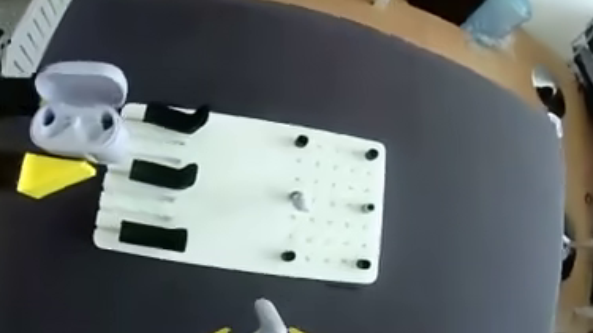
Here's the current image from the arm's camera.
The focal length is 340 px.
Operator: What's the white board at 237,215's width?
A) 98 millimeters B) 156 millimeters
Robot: B) 156 millimeters
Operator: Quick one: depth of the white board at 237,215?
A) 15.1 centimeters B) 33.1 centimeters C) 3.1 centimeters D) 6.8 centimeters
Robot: B) 33.1 centimeters
